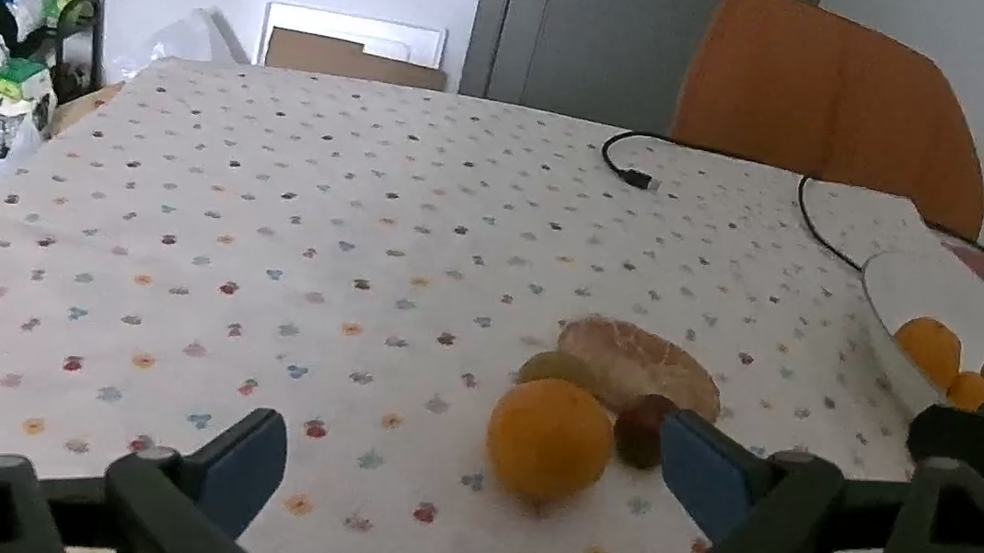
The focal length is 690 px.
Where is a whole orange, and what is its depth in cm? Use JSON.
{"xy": [548, 445], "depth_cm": 19.0}
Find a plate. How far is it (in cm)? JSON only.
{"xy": [906, 287], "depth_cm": 34.7}
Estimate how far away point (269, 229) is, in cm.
30.0
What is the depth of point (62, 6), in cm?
134.8
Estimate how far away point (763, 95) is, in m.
0.70
